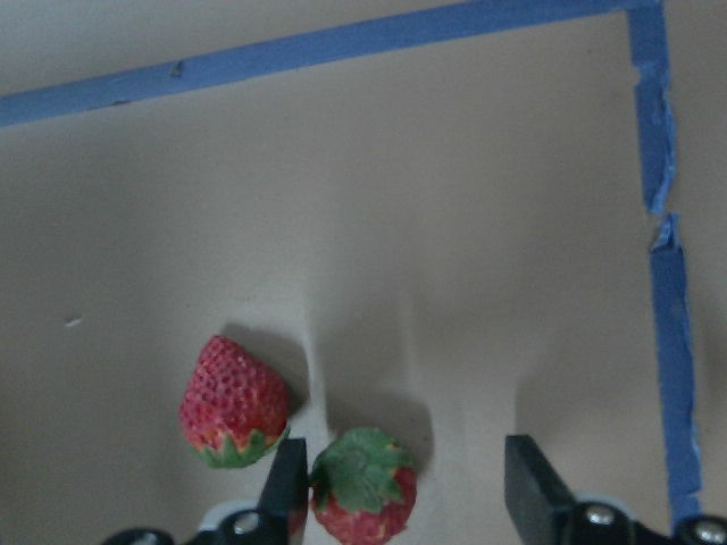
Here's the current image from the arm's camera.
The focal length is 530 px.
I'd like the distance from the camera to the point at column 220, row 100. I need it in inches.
6.5 inches
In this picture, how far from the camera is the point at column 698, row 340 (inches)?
6.0 inches
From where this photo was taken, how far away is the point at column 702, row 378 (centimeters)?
15.4 centimeters
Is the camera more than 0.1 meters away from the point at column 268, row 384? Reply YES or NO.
YES
